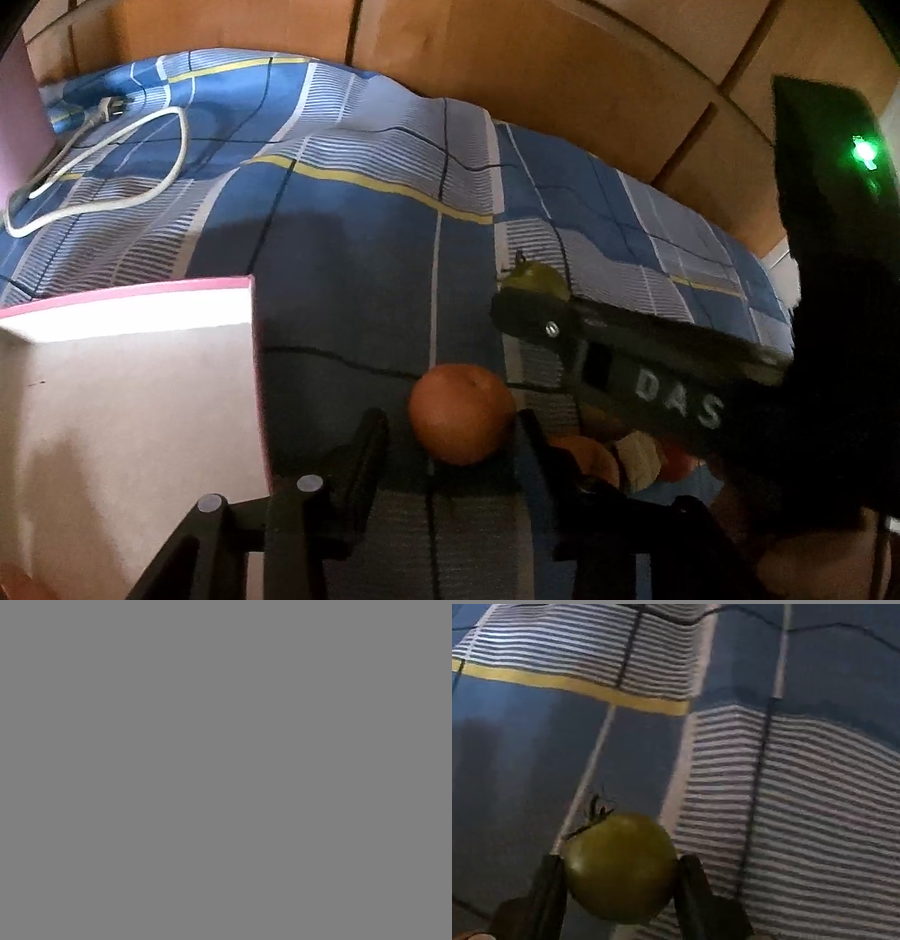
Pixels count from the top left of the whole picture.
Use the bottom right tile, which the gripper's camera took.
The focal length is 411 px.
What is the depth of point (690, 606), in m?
0.19
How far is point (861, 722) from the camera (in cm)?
13.3
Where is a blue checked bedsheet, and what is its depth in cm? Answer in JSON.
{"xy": [862, 706], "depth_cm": 13.6}
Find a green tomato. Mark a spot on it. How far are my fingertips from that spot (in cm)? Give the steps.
Where the fingertips would meet: pixel (622, 869), depth ≈ 12.9 cm
Green tomato: pixel (620, 876), depth ≈ 10.6 cm
Forward = object depth − fingertip depth = 10.6 − 12.9 = -2.3 cm
Right of the fingertips ≈ -0.1 cm
Down from the fingertips ≈ -0.5 cm
Distance = √(forward² + right² + down²) = √((-2.3)² + (-0.1)² + (-0.5)²) = 2.4 cm
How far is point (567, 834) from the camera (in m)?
0.16
